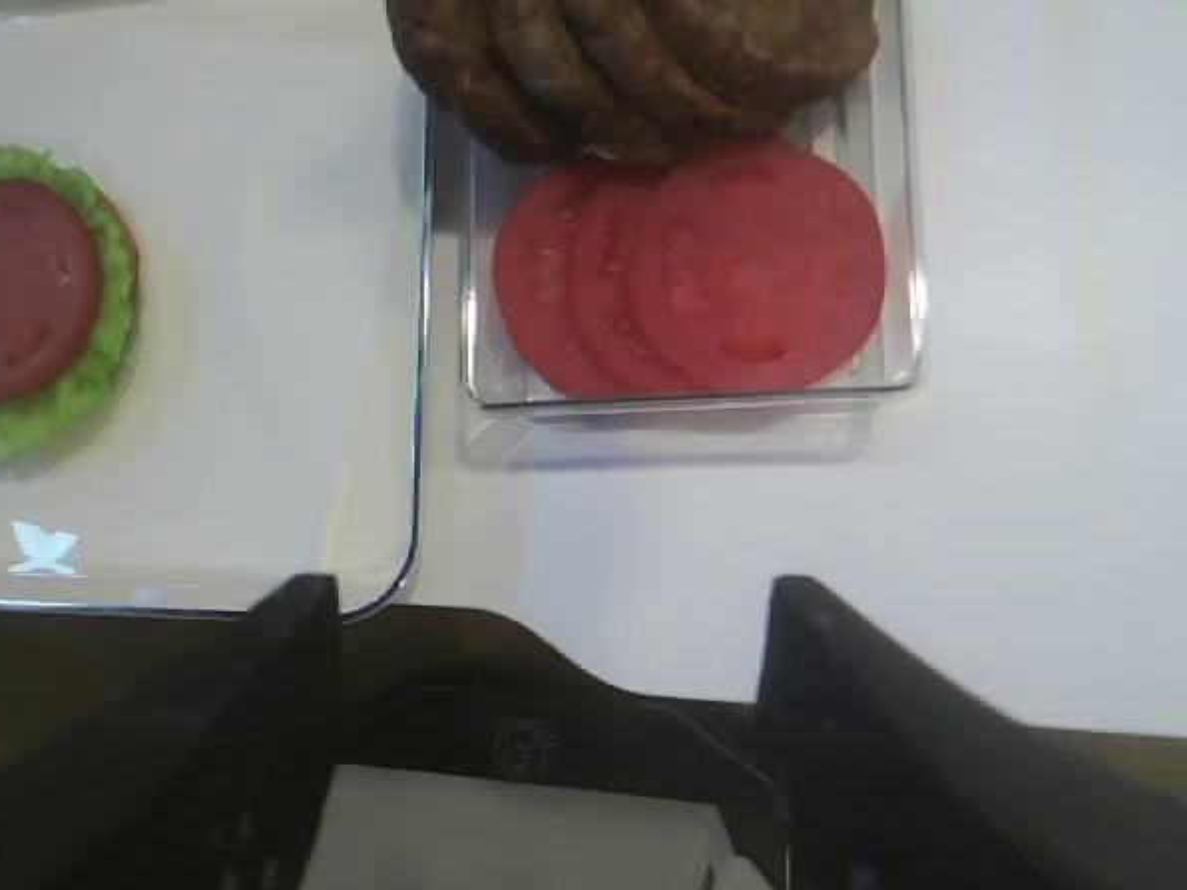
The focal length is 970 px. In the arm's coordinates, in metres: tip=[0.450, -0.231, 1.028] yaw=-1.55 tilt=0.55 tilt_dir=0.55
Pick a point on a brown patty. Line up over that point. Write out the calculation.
Brown patty: pixel (445, 48)
Spot straight below the gripper: (734, 581)
Gap right in the picture ~ -0.072 m
Gap up in the picture ~ 0.153 m
Picture right, in the arm's axes = (cos(yaw), sin(yaw)) = (cos(-1.55), sin(-1.55)) = (0.021, -1.000)
Picture up, in the arm's axes = (-sin(yaw), cos(yaw)) = (1.000, 0.021)
Move = gap right * picture right + gap up * picture up = -0.072 * (0.021, -1.000) + 0.153 * (1.000, 0.021) = (0.151, 0.075) m
New position = tip + move = (0.450, -0.231) + (0.151, 0.075) = (0.601, -0.156) m
Distance to move = sqrt(0.151**2 + 0.075**2) = 0.169 m
Lined up already (within 0.02 m)? 0.169 >= 0.02, so no
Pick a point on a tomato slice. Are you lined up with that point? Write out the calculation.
Tomato slice: pixel (755, 263)
Spot straight below the gripper: (734, 581)
Gap right in the picture ~ 0.010 m
Gap up in the picture ~ 0.099 m
Picture right, in the arm's axes = (cos(yaw), sin(yaw)) = (cos(-1.55), sin(-1.55)) = (0.021, -1.000)
Picture up, in the arm's axes = (-sin(yaw), cos(yaw)) = (1.000, 0.021)
Move = gap right * picture right + gap up * picture up = 0.010 * (0.021, -1.000) + 0.099 * (1.000, 0.021) = (0.099, -0.008) m
New position = tip + move = (0.450, -0.231) + (0.099, -0.008) = (0.549, -0.239) m
Distance to move = sqrt(0.099**2 + (-0.008)**2) = 0.099 m
Lined up (within 0.02 m)? 0.099 >= 0.02, so no
